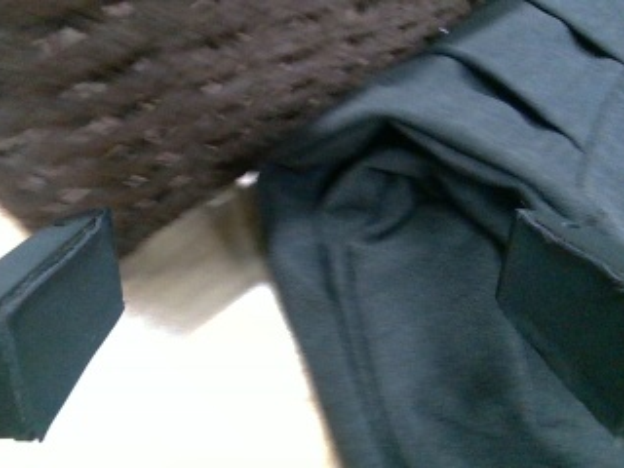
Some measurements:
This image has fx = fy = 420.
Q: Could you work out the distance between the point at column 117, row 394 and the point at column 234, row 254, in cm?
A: Approx. 6 centimetres
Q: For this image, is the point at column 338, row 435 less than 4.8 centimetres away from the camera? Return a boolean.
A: False
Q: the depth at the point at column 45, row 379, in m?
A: Approx. 0.06 metres
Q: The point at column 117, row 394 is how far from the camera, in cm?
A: Approx. 12 centimetres
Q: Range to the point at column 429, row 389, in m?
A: Approx. 0.12 metres
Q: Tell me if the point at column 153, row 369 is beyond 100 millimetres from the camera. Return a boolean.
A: True
